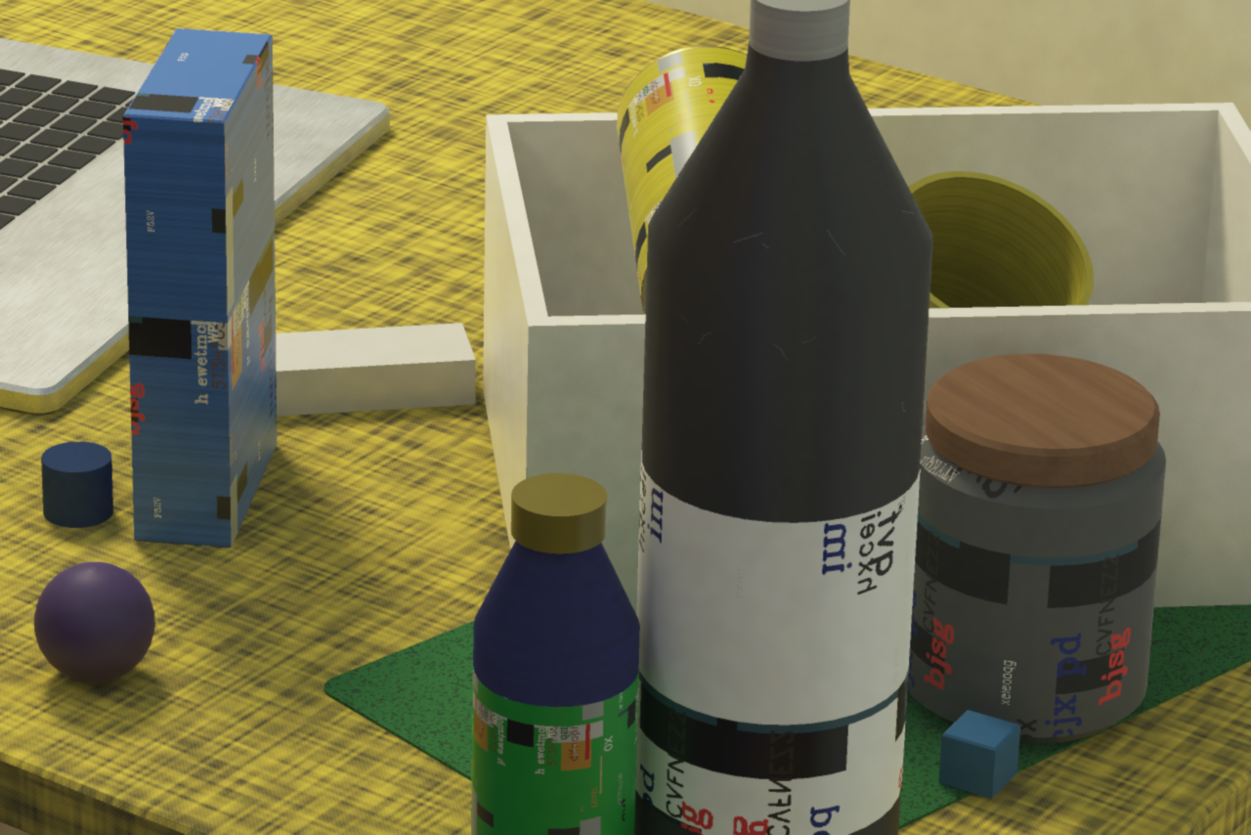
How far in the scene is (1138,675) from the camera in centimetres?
156.9

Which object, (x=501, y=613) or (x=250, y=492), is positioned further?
(x=250, y=492)

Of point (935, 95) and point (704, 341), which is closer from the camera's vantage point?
point (704, 341)

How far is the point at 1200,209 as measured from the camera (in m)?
1.801

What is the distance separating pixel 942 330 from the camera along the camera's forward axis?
62.93 inches

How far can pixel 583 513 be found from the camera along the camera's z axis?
1.384 metres

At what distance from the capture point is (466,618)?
163.9cm

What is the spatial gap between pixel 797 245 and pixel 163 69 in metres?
0.394

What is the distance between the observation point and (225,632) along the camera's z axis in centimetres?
162.5

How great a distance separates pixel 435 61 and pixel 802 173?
0.826m

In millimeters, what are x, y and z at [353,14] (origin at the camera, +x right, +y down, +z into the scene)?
(-134, -198, 2200)

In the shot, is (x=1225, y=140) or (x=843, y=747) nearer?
(x=843, y=747)

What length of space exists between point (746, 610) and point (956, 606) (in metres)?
0.178

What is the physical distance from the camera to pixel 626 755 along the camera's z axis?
1421mm

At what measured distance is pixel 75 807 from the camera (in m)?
1.528

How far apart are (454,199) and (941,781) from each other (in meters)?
0.541

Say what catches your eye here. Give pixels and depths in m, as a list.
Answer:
- cylinder (77, 484): 1.688 m
- bottle (555, 674): 1.393 m

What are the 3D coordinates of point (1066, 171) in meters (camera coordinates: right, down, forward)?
(0.177, -0.098, 1.788)
